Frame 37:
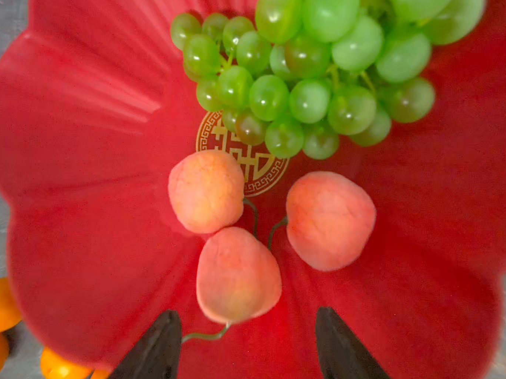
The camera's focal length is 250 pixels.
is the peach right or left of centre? right
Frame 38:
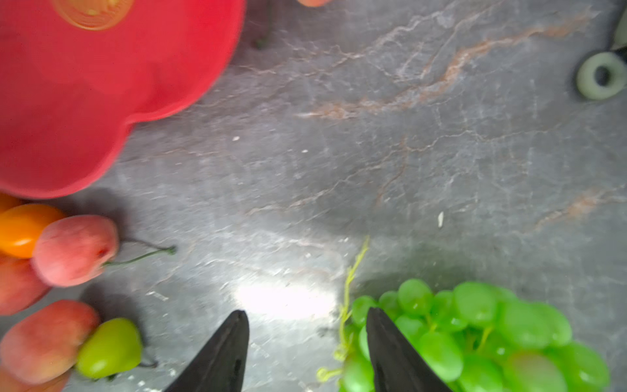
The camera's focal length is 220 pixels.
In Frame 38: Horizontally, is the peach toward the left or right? left
